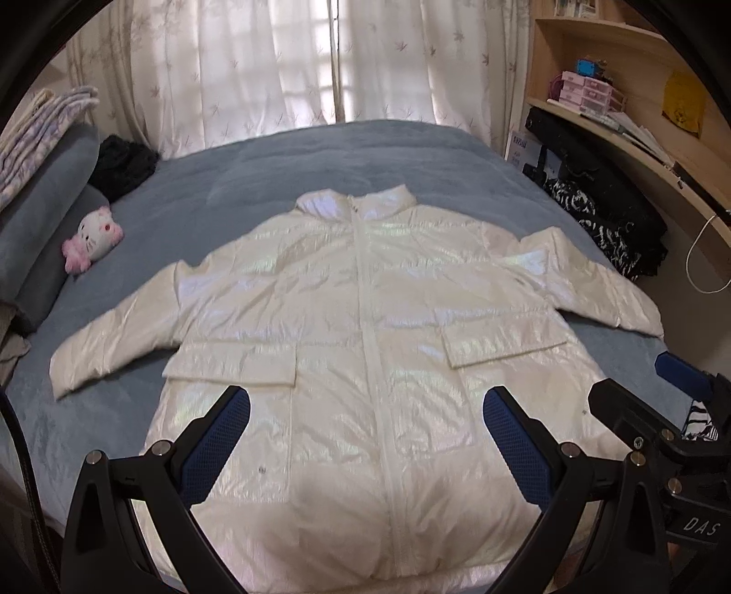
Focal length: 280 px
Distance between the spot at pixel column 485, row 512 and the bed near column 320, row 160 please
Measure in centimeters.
89.8
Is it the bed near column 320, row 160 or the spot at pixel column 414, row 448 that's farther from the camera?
bed near column 320, row 160
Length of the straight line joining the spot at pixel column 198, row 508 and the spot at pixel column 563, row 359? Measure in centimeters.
46.1
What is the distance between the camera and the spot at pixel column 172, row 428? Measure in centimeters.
24.3
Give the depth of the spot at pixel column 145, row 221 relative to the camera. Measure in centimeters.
62.2
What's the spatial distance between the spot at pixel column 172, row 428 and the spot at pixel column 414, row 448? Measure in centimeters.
26.7
